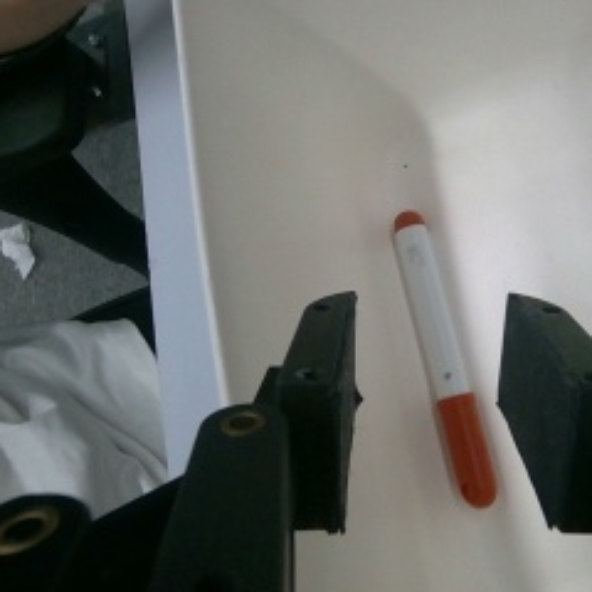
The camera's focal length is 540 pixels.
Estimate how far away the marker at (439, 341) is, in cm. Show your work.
Physical size ≈ 13.4 cm
Edges: (407, 211), (481, 507)
Apparent size = √((481 − 407)² + (507 − 211)²) = 305 px
Depth = focal length × physical size / apparent size = 540 × 13.4 / 305 = 23.7 cm
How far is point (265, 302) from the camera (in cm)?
13.8
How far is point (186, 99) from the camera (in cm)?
13.3
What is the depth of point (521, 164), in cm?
25.1
